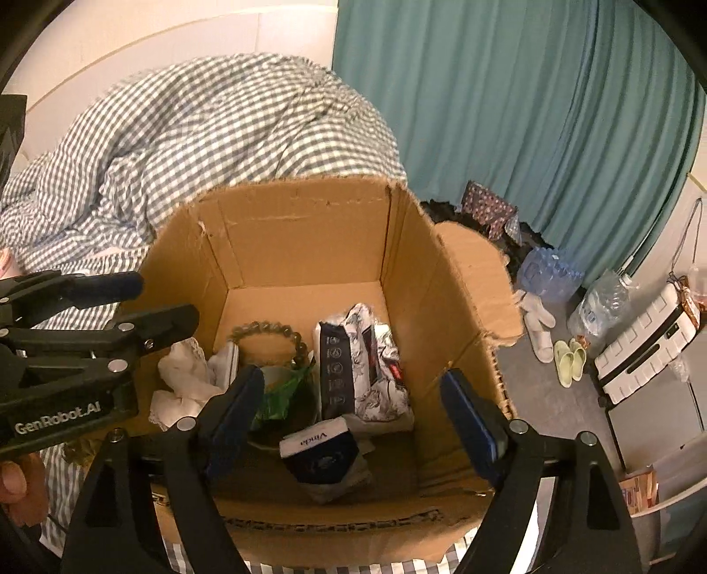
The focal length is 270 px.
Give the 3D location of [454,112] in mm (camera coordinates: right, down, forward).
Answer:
(560, -1014, 1185)

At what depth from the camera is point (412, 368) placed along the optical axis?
0.777 ft

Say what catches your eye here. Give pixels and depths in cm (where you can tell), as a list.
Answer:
- bead bracelet [267,329]
- cardboard box [305,230]: 29.8 cm
- floral wipes pack [358,371]: 23.2 cm
- Vinda tissue pack [320,450]: 16.7 cm

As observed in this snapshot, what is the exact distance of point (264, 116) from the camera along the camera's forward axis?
353mm

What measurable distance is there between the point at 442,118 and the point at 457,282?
1.494 metres

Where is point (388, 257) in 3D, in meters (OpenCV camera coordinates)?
(0.041, -0.046, 0.319)

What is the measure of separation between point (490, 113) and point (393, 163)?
124.7 centimetres

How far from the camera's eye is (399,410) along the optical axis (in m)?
0.201

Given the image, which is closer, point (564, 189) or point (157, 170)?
point (157, 170)

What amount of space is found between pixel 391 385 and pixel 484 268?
0.114 metres

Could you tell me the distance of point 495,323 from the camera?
0.455ft

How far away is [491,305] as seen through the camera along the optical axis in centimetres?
14.8

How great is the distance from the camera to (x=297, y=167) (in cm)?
39.2

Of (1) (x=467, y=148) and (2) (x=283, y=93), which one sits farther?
(1) (x=467, y=148)

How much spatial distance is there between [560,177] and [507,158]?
462 millimetres

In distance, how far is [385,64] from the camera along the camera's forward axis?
940mm

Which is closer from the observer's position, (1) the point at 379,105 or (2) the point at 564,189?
(1) the point at 379,105

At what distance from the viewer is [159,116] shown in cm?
30.6
